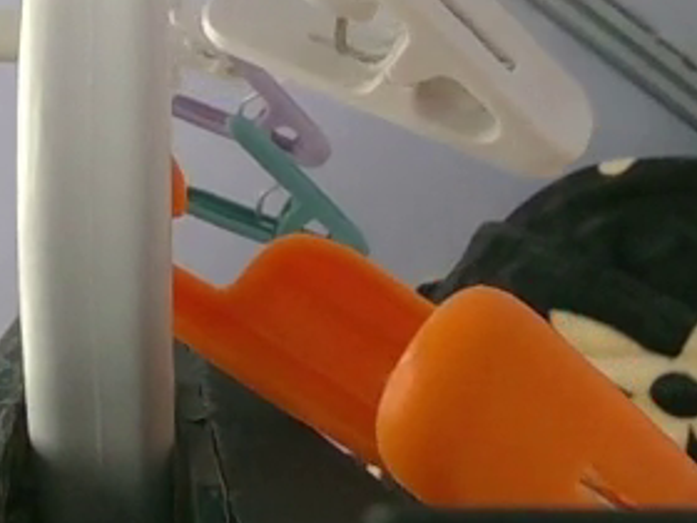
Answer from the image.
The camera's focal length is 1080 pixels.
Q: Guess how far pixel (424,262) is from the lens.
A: 90.0 cm
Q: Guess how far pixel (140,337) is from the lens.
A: 9.5 cm
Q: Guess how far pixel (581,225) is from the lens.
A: 70.3 cm
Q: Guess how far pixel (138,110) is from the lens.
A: 9.3 cm
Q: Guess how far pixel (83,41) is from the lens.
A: 9.1 cm
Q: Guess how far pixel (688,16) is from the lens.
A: 86.0 cm
